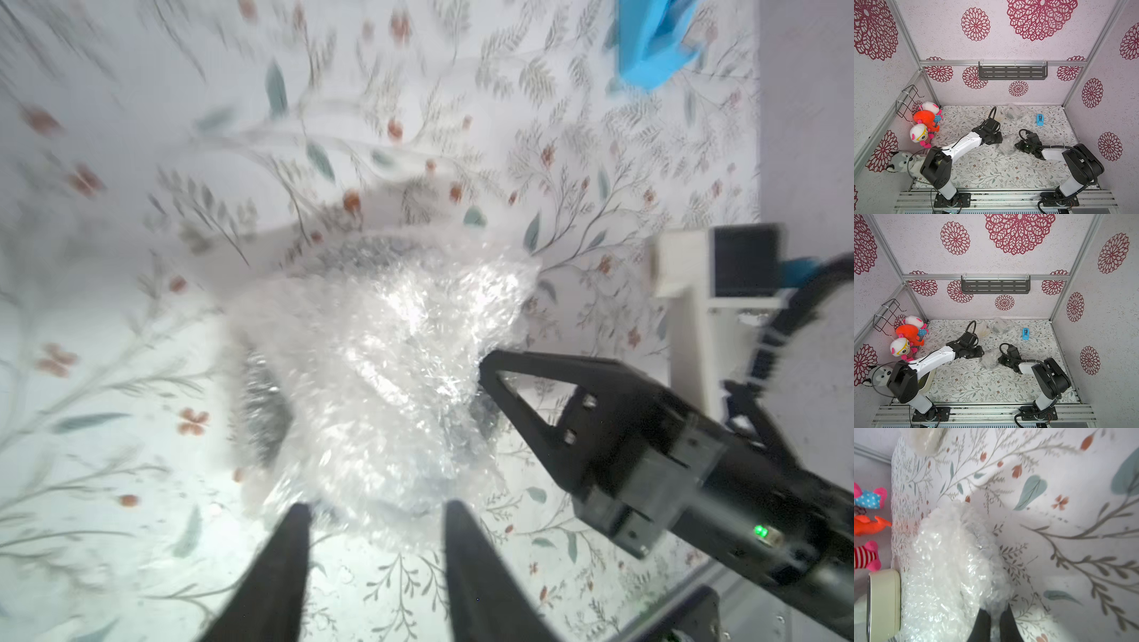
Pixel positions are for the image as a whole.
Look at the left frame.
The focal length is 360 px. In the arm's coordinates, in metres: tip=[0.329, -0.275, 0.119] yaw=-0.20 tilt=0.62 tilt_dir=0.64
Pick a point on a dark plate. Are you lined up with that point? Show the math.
Dark plate: pixel (261, 413)
Spot straight below the gripper: (319, 433)
Error right in the picture ≈ -0.022 m
Error up in the picture ≈ 0.004 m
Picture right, in the arm's axes = (cos(yaw), sin(yaw)) = (cos(-0.20), sin(-0.20)) = (0.980, -0.199)
Picture up, in the arm's axes = (-sin(yaw), cos(yaw)) = (0.199, 0.980)
Move = error right × picture right + error up × picture up = -0.022 × (0.980, -0.199) + 0.004 × (0.199, 0.980) = (-0.021, 0.008) m
Target = tip + move = (0.329, -0.275) + (-0.021, 0.008) = (0.308, -0.267) m
Distance to move = √((-0.021)² + 0.008²) = 0.022 m
Lined up (within 0.02 m)? 0.022 ≥ 0.02, so no
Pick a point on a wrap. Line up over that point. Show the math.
Wrap: pixel (384, 377)
Spot straight below the gripper: (319, 433)
Error right in the picture ≈ 0.032 m
Error up in the picture ≈ 0.021 m
Picture right, in the arm's axes = (cos(yaw), sin(yaw)) = (cos(-0.20), sin(-0.20)) = (0.980, -0.199)
Picture up, in the arm's axes = (-sin(yaw), cos(yaw)) = (0.199, 0.980)
Move = error right × picture right + error up × picture up = 0.032 × (0.980, -0.199) + 0.021 × (0.199, 0.980) = (0.036, 0.014) m
Target = tip + move = (0.329, -0.275) + (0.036, 0.014) = (0.365, -0.261) m
Distance to move = √(0.036² + 0.014²) = 0.039 m
Lined up already (within 0.02 m)? 0.039 ≥ 0.02, so no
